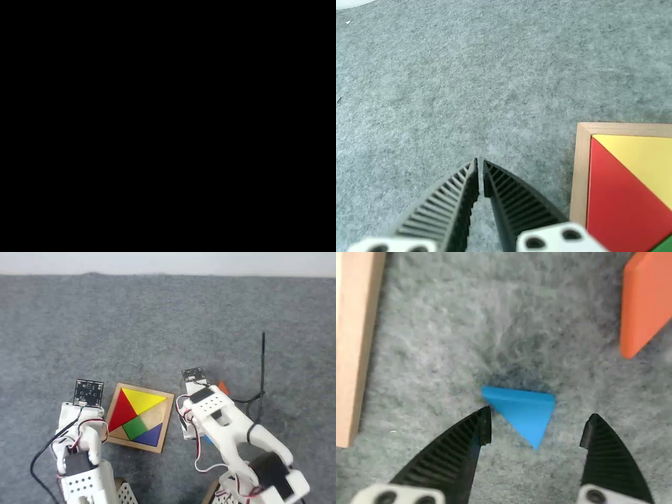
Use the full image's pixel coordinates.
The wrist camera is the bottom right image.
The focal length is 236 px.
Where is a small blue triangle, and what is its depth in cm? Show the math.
Pixel: (524, 410)
Edge pixels: (507, 420), (535, 391)
Apparent size = √((535 - 507)² + (420 - 391)²) = 40 px
Physical size ≈ 2.1 cm
Depth = focal length × physical size / apparent size = 236 × 2.1 / 40 = 12.4 cm
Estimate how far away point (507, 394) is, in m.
0.11
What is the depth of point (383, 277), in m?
0.09
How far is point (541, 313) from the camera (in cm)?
9.7
